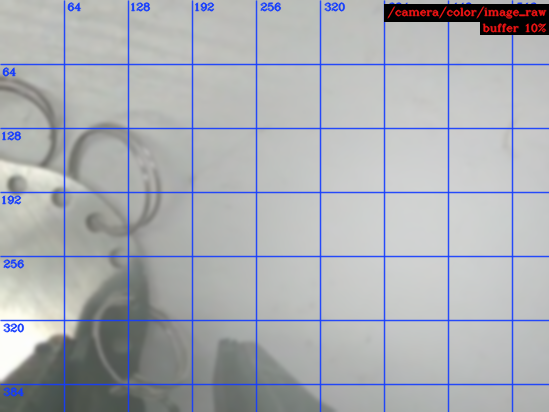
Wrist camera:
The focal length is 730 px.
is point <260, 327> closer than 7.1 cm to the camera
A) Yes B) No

B

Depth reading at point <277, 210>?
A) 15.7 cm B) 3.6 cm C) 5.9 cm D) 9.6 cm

A

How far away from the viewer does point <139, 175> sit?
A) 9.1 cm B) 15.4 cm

B

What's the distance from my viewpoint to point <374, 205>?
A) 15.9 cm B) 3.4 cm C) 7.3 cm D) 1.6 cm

A

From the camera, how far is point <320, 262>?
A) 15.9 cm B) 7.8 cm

A

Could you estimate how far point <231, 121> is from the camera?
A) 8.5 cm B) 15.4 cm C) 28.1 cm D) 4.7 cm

B

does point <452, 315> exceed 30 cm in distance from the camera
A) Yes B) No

B

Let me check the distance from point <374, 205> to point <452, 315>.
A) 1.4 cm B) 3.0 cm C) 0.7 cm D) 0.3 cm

B

